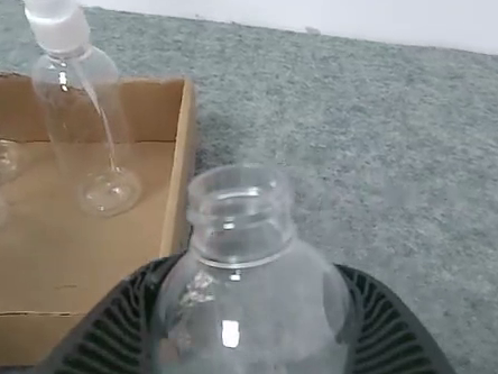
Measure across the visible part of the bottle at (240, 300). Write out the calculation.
Physical size ≈ 4.1 cm
Opposite edges: (157, 300), (350, 300)
Size in the image = 350 − 157 = 193 px
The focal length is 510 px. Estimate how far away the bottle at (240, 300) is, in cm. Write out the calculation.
Depth = focal length × physical size ÷ size in the image = 510 × 4.1 ÷ 193 = 10.8 cm
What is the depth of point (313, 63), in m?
0.368
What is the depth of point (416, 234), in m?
0.275
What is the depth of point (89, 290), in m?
0.254
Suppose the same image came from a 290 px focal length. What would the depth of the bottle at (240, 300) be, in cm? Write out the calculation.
Depth = focal length × physical size ÷ size in the image = 290 × 4.1 ÷ 193 = 6.2 cm
